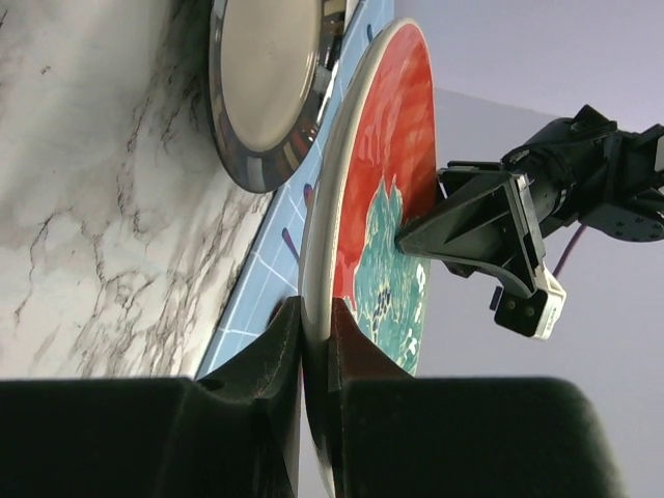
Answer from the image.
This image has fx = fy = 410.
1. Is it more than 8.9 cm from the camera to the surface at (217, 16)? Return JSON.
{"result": true}
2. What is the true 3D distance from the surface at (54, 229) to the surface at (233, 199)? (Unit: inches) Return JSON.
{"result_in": 6.7}
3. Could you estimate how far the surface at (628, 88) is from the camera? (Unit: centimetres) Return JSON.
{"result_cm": 65.5}
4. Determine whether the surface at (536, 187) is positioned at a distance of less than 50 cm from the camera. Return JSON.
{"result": true}
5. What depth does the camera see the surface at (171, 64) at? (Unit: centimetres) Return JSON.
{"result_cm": 23.0}
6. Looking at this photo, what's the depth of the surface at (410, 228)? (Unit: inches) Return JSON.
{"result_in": 10.3}
